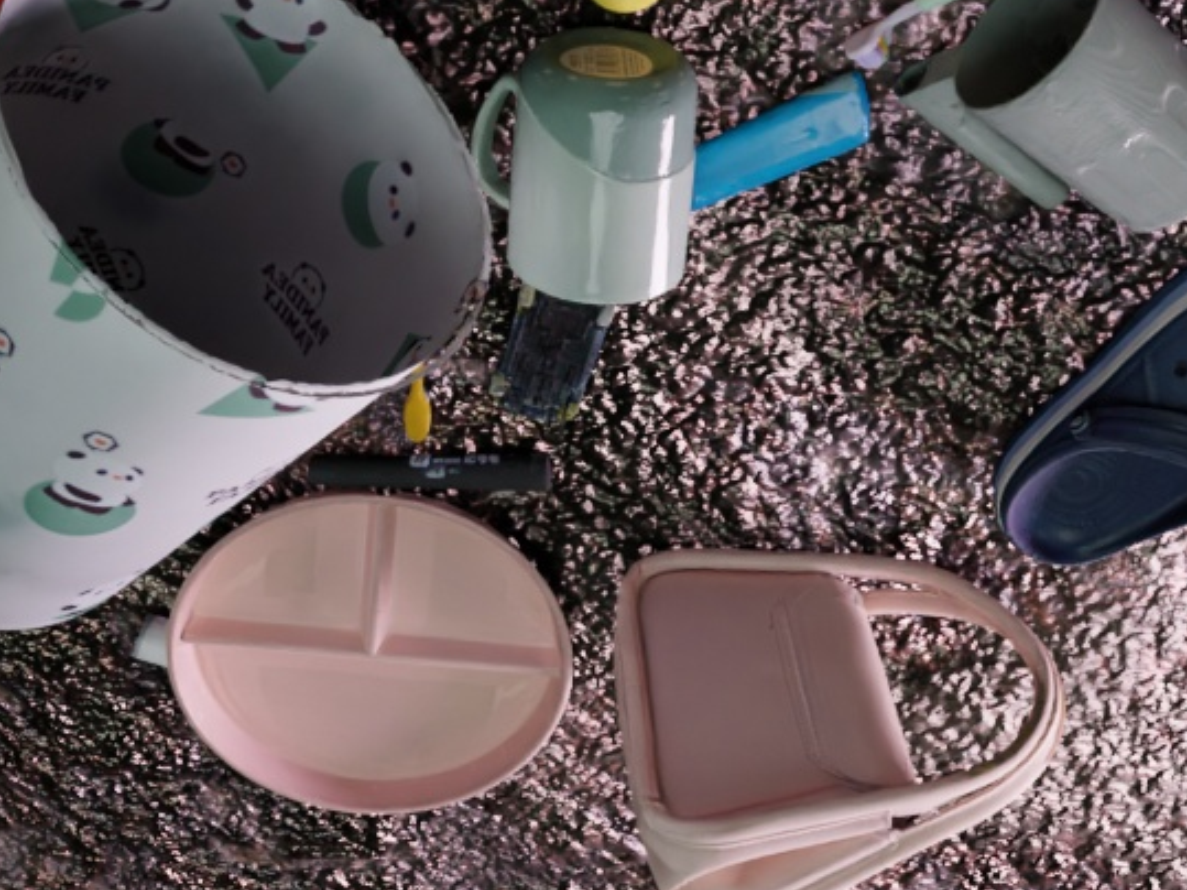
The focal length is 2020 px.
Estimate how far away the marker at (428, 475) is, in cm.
109.4
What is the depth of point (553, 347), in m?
1.007
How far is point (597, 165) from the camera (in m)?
0.884
